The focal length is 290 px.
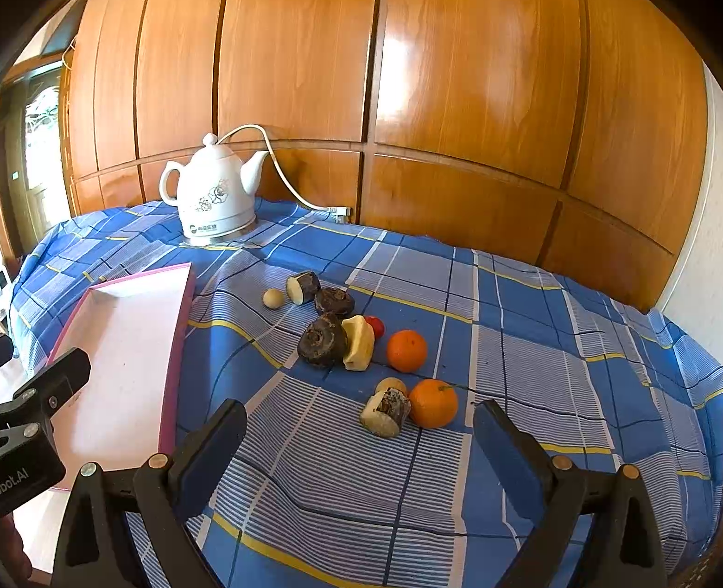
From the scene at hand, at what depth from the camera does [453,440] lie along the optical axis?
202mm

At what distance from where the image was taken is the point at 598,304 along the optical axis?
0.412m

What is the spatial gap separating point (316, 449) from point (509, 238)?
0.508 meters

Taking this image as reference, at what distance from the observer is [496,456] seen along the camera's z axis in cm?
7.8

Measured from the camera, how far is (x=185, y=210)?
420 mm

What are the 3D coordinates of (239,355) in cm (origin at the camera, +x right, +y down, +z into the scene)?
(-10.5, 5.1, 22.5)

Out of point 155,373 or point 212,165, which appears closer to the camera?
point 155,373

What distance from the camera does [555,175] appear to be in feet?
1.335

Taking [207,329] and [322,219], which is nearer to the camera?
[207,329]

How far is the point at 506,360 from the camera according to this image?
28.6 cm

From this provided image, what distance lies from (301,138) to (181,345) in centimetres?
46.7

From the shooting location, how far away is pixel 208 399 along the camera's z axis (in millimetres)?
198

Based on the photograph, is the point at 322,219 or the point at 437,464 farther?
the point at 322,219

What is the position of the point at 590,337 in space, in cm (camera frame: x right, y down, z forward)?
(33.6, 5.6, 31.5)

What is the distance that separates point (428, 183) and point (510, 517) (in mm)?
520

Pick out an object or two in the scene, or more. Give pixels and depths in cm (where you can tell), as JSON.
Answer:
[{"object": "pale yellow chunk", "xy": [359, 348], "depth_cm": 24.7}, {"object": "shallow pink-edged tray", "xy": [179, 318], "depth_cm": 25.0}, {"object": "small beige ball", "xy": [273, 299], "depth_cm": 31.4}, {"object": "small red fruit", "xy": [376, 326]}, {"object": "white ceramic kettle", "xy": [213, 193], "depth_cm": 41.1}]

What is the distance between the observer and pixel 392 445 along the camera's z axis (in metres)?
0.197

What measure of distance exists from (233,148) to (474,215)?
0.556 m
